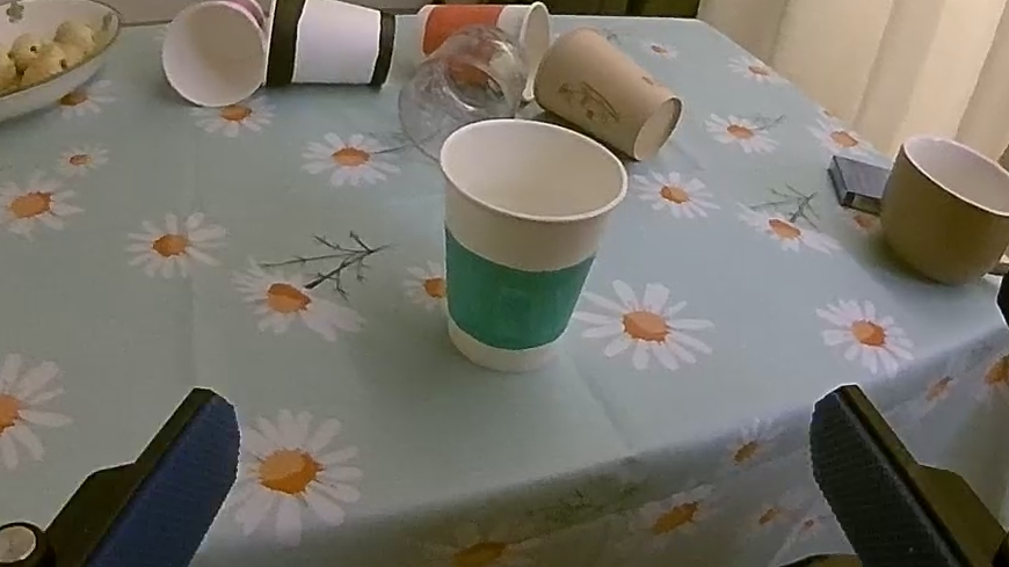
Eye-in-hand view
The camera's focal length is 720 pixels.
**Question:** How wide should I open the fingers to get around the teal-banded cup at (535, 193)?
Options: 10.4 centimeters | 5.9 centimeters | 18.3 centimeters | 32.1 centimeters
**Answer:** 5.9 centimeters

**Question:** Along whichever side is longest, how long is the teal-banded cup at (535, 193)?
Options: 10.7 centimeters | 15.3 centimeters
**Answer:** 10.7 centimeters

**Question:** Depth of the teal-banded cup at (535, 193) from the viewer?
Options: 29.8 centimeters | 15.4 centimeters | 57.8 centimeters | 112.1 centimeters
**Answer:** 29.8 centimeters

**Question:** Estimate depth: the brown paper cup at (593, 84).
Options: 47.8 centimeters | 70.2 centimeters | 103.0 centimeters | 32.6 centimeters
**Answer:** 47.8 centimeters

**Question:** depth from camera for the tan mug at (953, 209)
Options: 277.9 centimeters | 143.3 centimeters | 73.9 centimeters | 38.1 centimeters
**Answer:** 38.1 centimeters

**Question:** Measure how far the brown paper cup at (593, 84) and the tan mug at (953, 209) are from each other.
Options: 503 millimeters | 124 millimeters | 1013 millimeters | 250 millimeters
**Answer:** 250 millimeters

